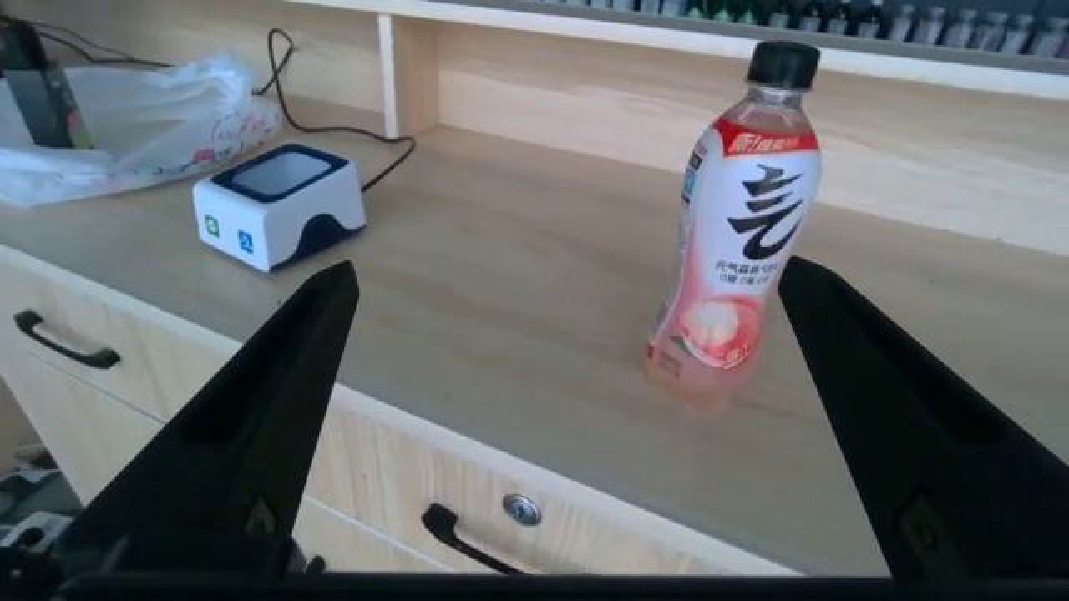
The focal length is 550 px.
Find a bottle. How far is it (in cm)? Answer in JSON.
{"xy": [752, 177], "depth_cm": 24.4}
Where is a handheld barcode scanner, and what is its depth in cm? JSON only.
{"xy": [179, 535], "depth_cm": 6.0}
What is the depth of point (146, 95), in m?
0.71
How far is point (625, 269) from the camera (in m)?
0.47
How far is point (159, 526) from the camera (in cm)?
6.1
